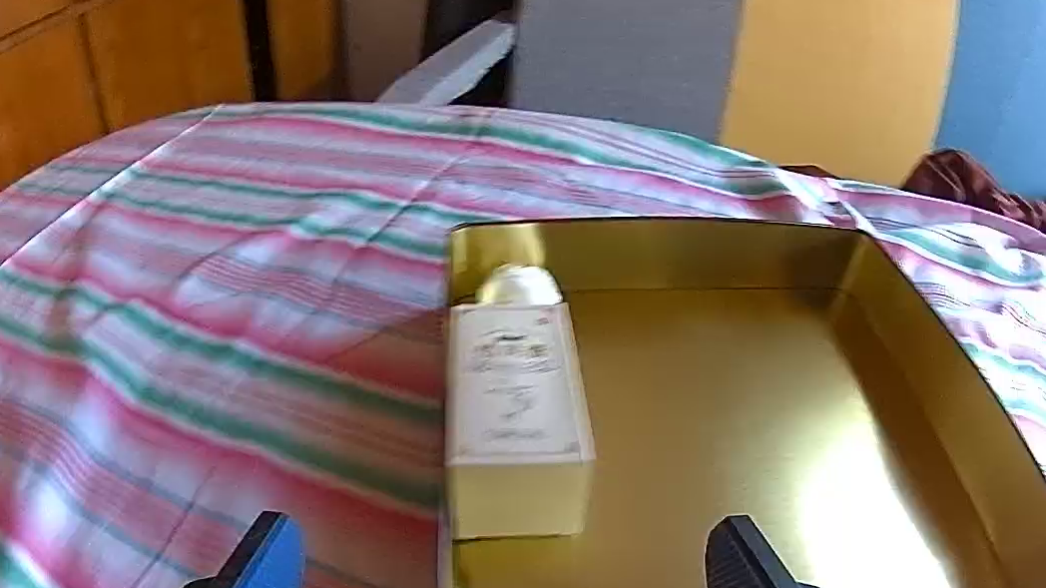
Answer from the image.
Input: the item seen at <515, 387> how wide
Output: Roughly 2.1 inches
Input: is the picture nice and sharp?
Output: not really, it's a bit blurry and the print on the box is hard to read.
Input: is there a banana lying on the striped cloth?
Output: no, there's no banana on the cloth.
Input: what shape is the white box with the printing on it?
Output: rectangular, like a small brick
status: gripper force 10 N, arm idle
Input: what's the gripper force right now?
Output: 10 N
